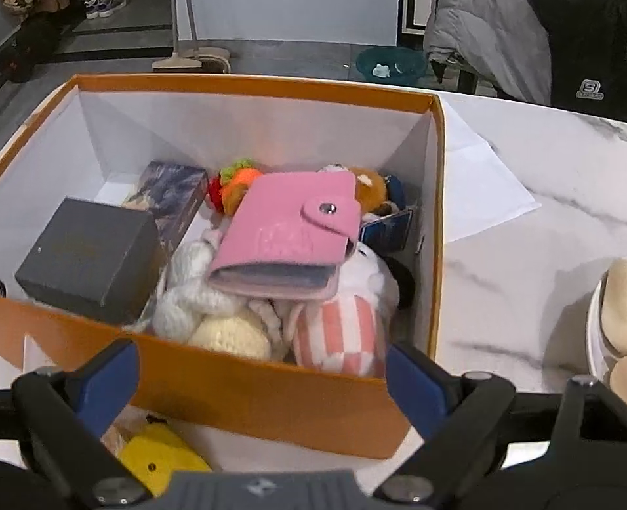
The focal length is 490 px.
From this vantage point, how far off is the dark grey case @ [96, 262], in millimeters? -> About 282 millimetres
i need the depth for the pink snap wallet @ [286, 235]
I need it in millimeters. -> About 266 millimetres
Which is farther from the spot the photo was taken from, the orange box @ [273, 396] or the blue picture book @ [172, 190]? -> The blue picture book
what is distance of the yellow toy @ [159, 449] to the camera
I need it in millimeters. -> About 270 millimetres
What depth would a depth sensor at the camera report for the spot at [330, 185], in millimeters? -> About 308 millimetres
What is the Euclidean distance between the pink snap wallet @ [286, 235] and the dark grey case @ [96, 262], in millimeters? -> About 120 millimetres
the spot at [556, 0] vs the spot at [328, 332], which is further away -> The spot at [556, 0]
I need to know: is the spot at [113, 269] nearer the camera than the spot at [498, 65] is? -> Yep
